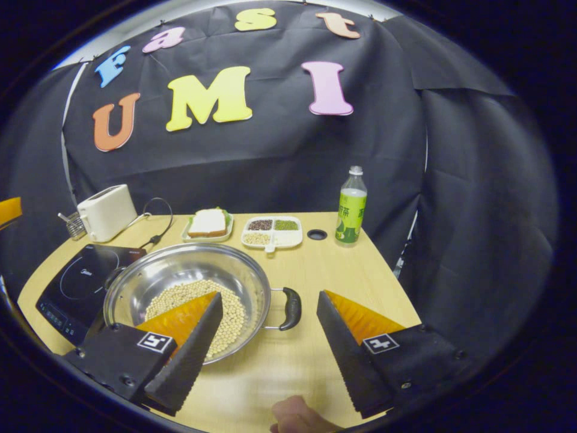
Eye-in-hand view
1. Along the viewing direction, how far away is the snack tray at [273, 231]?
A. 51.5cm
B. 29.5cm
A
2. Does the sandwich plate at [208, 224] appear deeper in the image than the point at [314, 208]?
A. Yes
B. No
B
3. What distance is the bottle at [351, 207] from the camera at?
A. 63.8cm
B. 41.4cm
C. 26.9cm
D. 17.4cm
B
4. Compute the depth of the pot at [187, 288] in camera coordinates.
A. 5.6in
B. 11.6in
B
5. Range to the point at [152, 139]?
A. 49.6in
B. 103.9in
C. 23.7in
C
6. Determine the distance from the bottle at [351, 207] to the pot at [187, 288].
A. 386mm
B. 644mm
A
